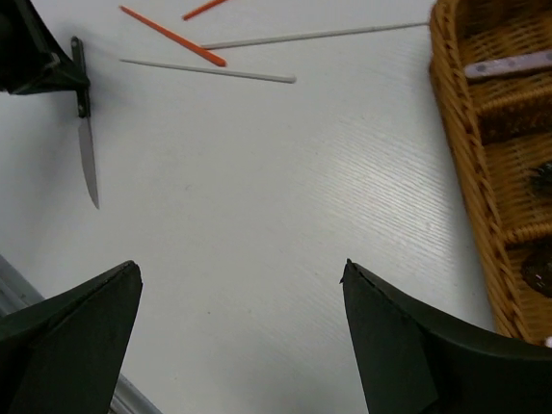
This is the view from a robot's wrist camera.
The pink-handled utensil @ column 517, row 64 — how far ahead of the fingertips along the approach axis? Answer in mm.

197 mm

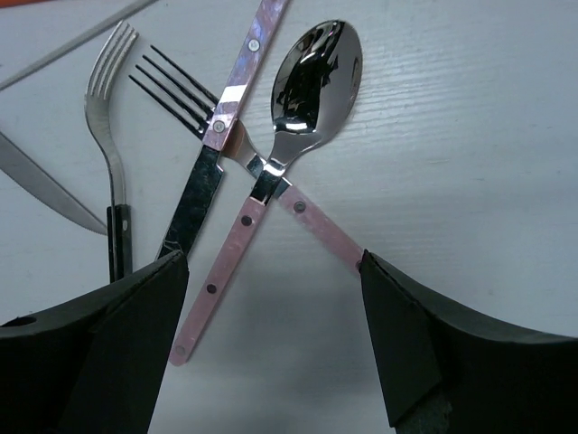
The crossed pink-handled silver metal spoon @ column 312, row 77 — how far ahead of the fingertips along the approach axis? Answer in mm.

79 mm

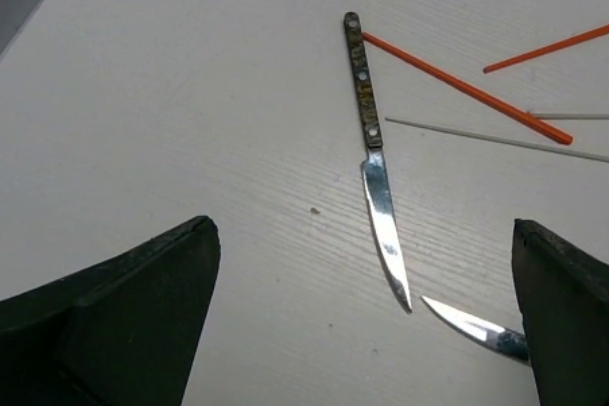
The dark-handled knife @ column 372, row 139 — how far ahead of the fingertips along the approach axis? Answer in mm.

187 mm

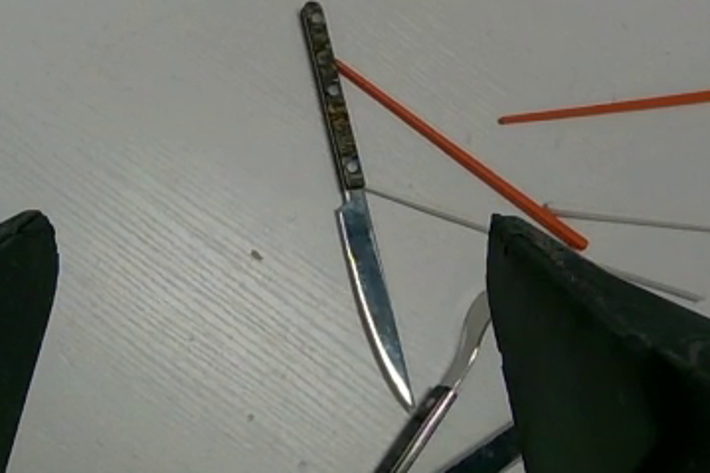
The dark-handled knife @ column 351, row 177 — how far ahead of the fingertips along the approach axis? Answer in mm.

177 mm

